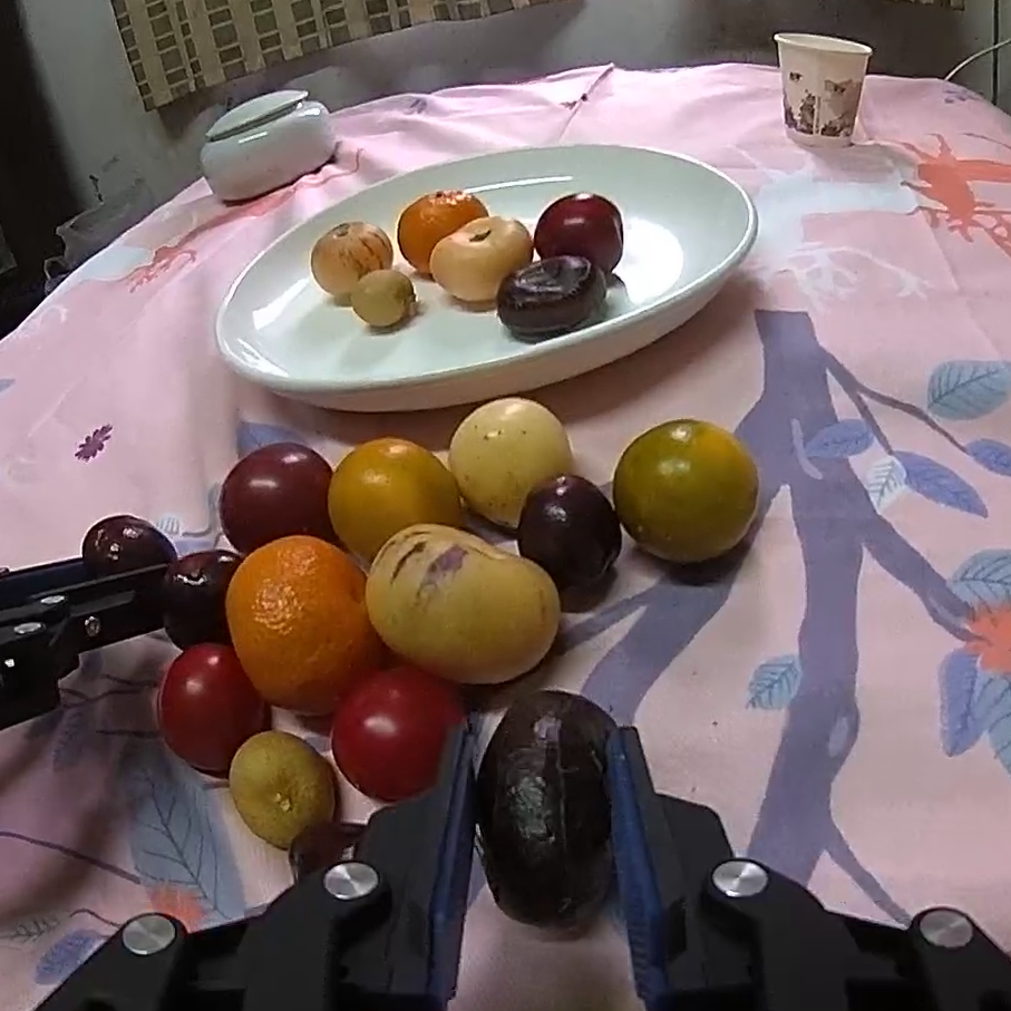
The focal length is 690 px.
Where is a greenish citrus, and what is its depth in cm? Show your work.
Position in the image: (686, 492)
Edge pixels: (664, 422), (710, 561)
Size in the image = √((710 - 664)² + (561 - 422)²) = 146 px
Physical size ≈ 3.8 cm
Depth = focal length · physical size / size in the image = 690 · 3.8 / 146 = 18.0 cm
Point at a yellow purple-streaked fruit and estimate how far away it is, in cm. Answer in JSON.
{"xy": [463, 609], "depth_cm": 14.1}
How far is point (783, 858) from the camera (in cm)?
13.2
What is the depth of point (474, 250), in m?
0.271
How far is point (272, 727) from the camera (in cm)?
16.7
